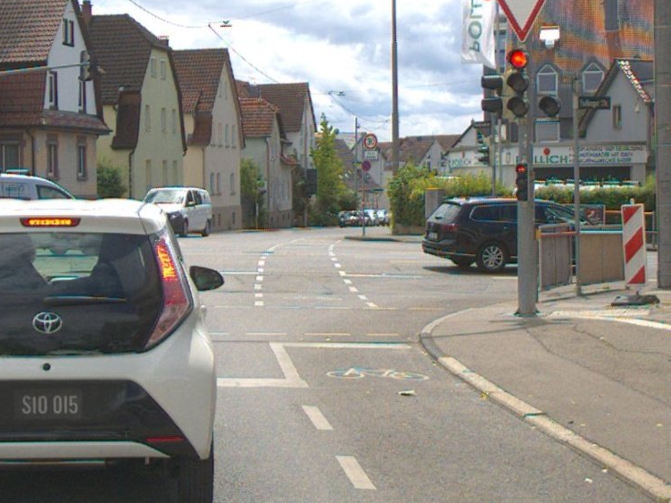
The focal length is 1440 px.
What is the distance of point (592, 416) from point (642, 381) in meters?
1.66

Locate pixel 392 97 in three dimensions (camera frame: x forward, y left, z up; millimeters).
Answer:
(59867, -2345, 6080)

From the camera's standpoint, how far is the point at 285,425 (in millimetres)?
9550

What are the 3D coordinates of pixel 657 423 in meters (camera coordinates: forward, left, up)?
(9.94, -2.15, -1.09)

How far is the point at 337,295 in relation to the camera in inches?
904

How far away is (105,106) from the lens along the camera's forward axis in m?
76.2

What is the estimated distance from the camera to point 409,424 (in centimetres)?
1004

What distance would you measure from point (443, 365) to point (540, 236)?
778cm

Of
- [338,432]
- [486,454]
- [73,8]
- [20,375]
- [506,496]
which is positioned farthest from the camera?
[73,8]

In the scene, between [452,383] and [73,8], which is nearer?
[452,383]

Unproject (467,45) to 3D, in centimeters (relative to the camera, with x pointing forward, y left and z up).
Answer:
(5684, -512, 774)

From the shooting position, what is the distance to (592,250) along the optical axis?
2412 cm

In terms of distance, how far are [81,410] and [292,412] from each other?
3.74m

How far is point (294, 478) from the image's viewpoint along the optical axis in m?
7.89

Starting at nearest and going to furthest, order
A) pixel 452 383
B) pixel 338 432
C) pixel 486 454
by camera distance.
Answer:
pixel 486 454
pixel 338 432
pixel 452 383

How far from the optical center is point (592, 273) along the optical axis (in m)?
24.0

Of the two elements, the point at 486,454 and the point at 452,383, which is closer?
the point at 486,454

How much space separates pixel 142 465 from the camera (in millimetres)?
7148

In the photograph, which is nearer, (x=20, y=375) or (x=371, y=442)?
(x=20, y=375)

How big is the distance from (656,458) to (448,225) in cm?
2114

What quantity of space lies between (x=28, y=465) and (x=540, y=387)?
5.75 metres

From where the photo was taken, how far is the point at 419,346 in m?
15.3

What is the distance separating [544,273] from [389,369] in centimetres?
888
